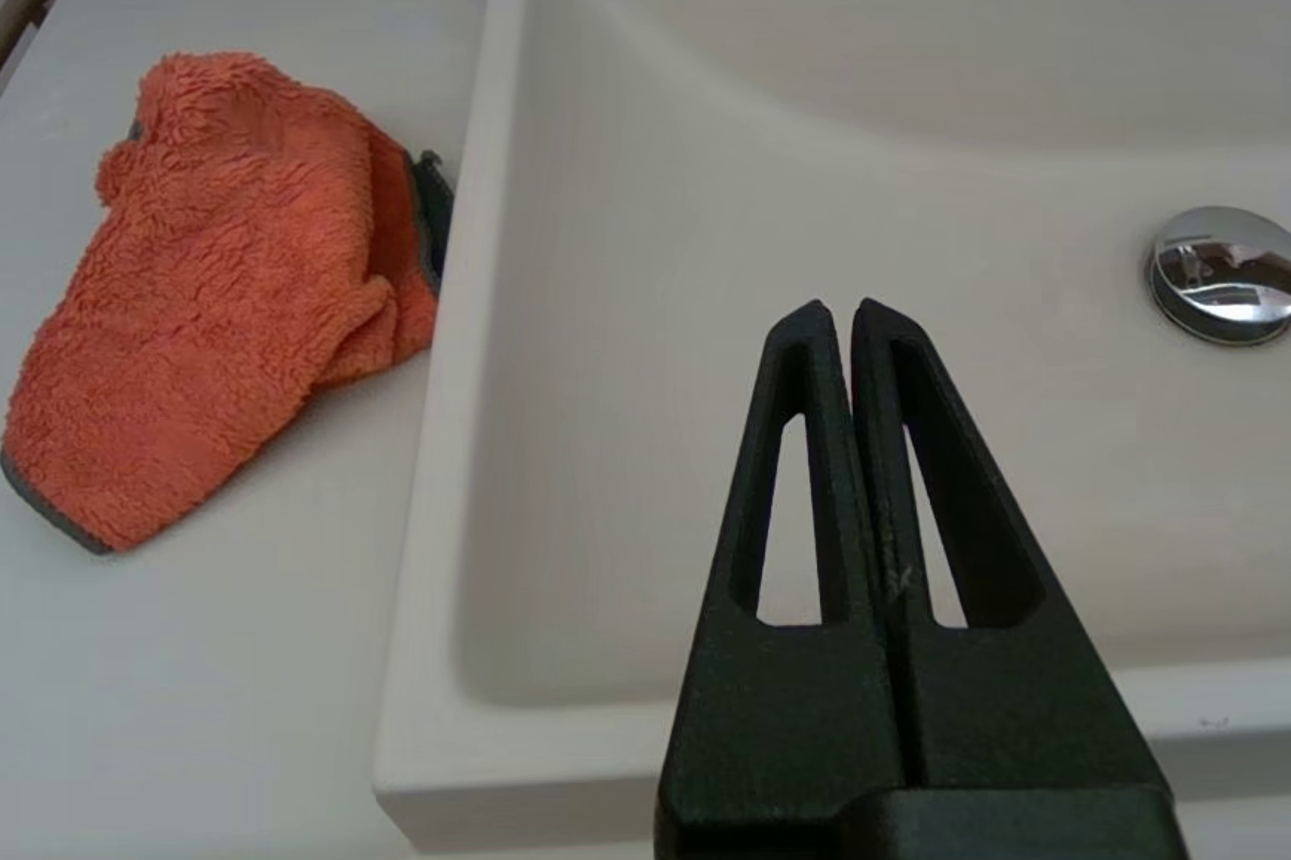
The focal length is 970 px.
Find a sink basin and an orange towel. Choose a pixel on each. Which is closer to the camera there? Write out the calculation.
Sink basin: at (846, 171), depth ~ 45.8 cm
Orange towel: at (201, 290), depth ~ 29.3 cm
Comparison: 29.3 < 45.8
Closer: orange towel
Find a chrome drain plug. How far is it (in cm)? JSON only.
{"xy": [1229, 271], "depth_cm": 41.8}
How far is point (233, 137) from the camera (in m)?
0.297
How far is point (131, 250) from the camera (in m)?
0.287
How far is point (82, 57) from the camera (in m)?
0.439
